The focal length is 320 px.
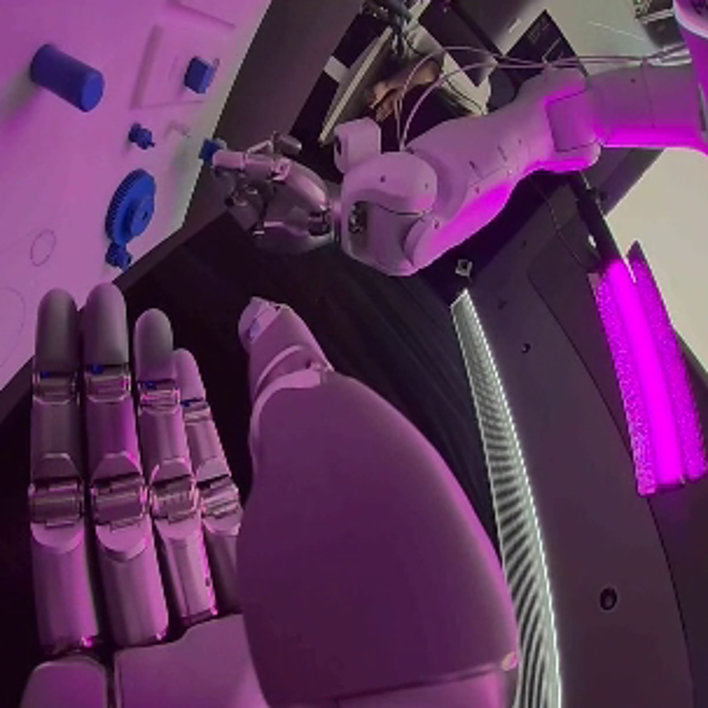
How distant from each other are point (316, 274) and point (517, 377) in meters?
1.338

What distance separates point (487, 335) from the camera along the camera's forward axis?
237.5 centimetres

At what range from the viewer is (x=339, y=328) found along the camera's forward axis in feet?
4.424

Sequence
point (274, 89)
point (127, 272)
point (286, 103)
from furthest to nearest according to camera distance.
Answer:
point (286, 103)
point (274, 89)
point (127, 272)

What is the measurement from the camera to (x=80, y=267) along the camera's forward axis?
0.200 metres

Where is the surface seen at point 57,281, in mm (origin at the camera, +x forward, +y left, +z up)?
(174, 225, 59)

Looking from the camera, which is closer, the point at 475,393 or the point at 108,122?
the point at 108,122

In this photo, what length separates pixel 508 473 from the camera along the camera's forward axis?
5.162ft

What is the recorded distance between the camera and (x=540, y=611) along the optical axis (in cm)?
104.0

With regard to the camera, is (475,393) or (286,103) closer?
(286,103)

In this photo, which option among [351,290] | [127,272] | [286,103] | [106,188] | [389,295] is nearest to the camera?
[106,188]

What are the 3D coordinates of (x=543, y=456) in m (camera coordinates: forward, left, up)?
(1.464, -0.986, -0.368)

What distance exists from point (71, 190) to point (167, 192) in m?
0.160

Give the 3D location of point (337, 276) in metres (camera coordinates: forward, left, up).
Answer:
(1.588, 0.076, 0.310)

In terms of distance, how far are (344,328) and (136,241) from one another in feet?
3.640

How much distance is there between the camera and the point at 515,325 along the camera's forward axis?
2166 mm

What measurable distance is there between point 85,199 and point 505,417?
2.015 m

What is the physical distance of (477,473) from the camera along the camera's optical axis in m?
1.687

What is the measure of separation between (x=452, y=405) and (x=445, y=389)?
9.0 centimetres

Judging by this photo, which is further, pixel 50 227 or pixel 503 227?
pixel 503 227

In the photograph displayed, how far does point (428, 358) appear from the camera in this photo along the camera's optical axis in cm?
194.2

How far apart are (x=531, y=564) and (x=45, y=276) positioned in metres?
1.662

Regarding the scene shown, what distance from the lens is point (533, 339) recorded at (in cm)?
195.6
